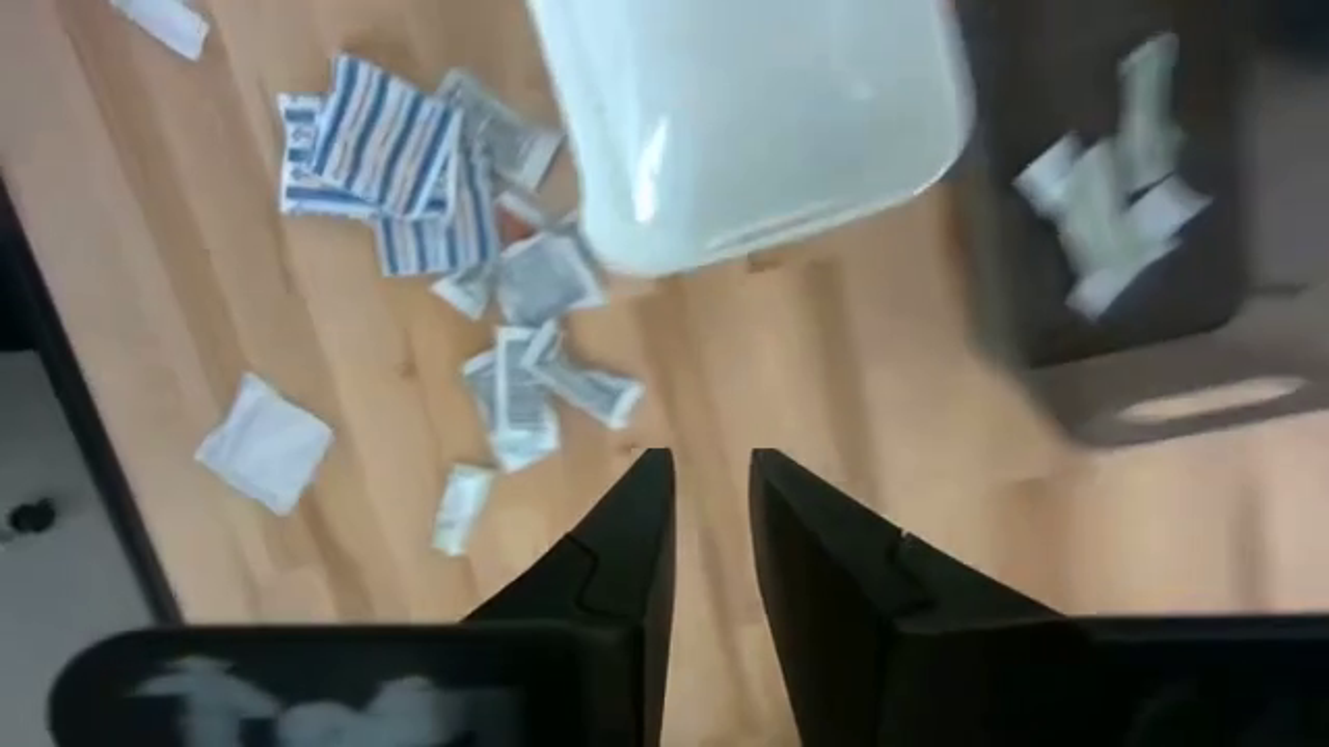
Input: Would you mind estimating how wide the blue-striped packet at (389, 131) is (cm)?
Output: 6.2
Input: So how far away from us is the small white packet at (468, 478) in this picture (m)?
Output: 0.353
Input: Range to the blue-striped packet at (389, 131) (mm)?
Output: 310
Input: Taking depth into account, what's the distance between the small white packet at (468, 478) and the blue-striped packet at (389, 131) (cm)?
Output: 17.3
